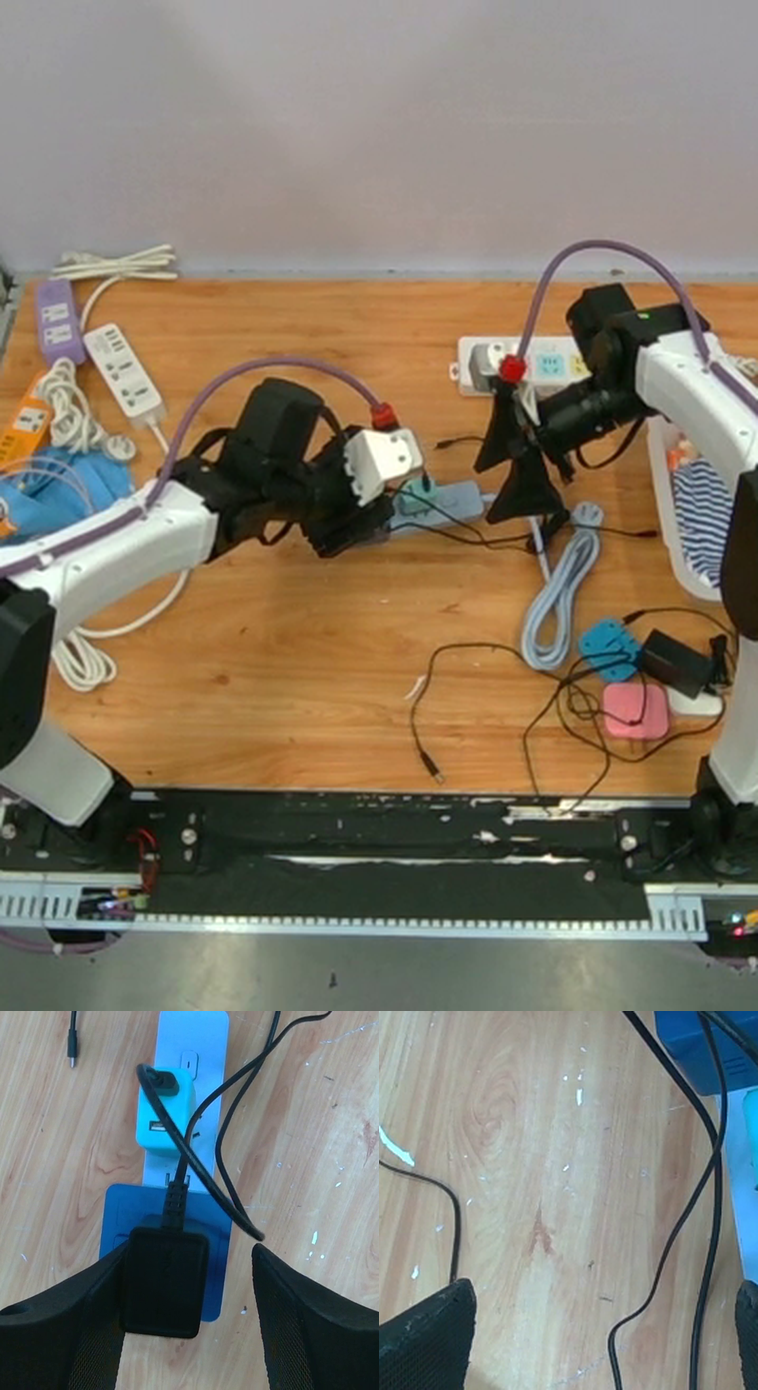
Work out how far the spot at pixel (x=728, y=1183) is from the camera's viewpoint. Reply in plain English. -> The camera is 0.276 m from the spot at pixel (x=728, y=1183).
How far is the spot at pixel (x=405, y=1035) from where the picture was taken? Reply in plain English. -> It's roughly 0.345 m from the lens.
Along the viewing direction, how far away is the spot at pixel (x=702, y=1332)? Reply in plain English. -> The depth is 0.267 m.
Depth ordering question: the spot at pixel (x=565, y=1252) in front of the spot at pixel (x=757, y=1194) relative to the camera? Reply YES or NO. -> NO
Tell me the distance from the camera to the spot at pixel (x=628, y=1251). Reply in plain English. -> 0.285 m, roughly.
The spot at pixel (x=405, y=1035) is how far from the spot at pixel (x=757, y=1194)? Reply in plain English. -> That's roughly 0.220 m.
